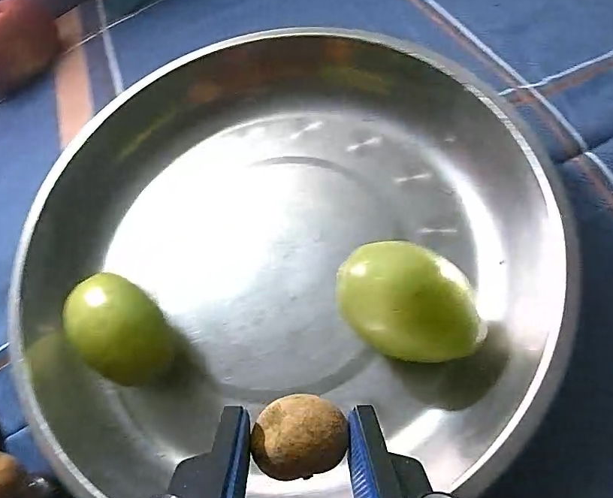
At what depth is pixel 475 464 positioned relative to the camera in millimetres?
120

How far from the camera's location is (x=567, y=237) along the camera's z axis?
14.6cm

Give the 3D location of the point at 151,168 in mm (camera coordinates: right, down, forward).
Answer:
(-80, -43, 228)

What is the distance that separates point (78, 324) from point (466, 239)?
0.522 ft

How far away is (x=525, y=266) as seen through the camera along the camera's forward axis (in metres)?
0.161

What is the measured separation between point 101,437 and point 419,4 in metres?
0.294

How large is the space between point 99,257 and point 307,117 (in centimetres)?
12.4

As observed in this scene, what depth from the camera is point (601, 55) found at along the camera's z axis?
222mm

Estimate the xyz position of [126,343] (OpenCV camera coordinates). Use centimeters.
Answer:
(-6.5, 3.3, 15.6)

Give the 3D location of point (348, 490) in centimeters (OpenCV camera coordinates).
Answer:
(1.6, 8.5, 14.6)

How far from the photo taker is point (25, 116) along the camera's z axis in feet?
0.921

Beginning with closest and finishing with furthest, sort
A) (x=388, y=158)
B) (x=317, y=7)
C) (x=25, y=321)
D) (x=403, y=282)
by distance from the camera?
(x=403, y=282) → (x=25, y=321) → (x=388, y=158) → (x=317, y=7)

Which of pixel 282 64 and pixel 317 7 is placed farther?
pixel 317 7

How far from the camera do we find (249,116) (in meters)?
0.232

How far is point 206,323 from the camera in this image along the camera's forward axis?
0.624 feet

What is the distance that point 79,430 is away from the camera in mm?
157

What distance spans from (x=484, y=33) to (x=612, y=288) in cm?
16.4

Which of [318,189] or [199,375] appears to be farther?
[318,189]

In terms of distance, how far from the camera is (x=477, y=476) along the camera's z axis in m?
0.118

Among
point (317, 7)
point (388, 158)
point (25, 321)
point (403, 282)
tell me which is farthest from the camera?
point (317, 7)

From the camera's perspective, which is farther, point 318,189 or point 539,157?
point 318,189

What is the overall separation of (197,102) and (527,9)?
0.216m
